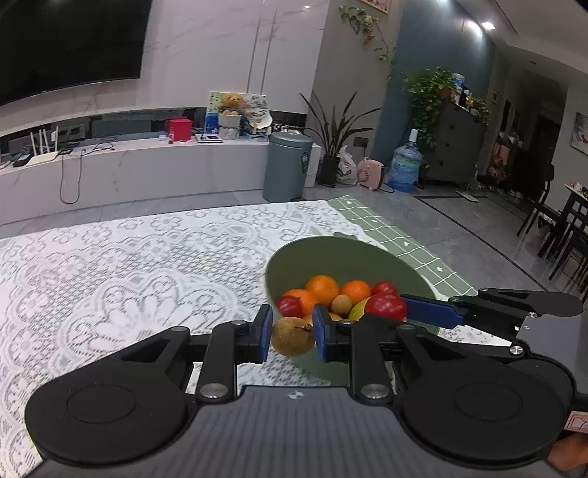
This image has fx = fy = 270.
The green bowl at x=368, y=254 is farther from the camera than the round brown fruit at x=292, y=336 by 0.21 meters.
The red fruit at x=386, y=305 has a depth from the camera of 0.18 meters.
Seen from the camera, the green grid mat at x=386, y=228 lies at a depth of 0.61 meters.
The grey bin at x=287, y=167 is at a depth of 1.49 meters.
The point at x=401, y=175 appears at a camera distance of 2.25 meters.
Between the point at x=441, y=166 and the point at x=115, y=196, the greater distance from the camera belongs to the point at x=441, y=166.
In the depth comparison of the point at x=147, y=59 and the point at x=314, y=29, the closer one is the point at x=147, y=59.
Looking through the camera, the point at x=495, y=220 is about 2.34 meters away.
